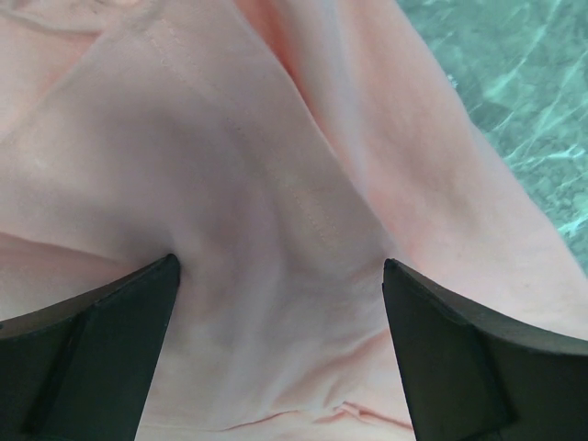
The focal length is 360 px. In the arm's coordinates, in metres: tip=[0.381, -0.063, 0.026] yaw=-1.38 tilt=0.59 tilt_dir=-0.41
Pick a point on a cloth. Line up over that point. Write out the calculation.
Cloth: at (287, 144)
Where the gripper would land: (272, 256)
Gap right in the image ~ 0.008 m
Gap up in the image ~ 0.047 m
Image right, in the arm's axes = (cos(yaw), sin(yaw)) = (cos(-1.38), sin(-1.38)) = (0.190, -0.982)
Image up, in the arm's axes = (-sin(yaw), cos(yaw)) = (0.982, 0.190)
Move = gap right * image right + gap up * image up = 0.008 * (0.190, -0.982) + 0.047 * (0.982, 0.190) = (0.048, 0.001) m
Target = tip + move = (0.381, -0.063) + (0.048, 0.001) = (0.429, -0.062) m
Length of the move = sqrt(0.048**2 + 0.001**2) = 0.048 m
Lined up to begin with (within 0.02 m)? 0.048 >= 0.02, so no
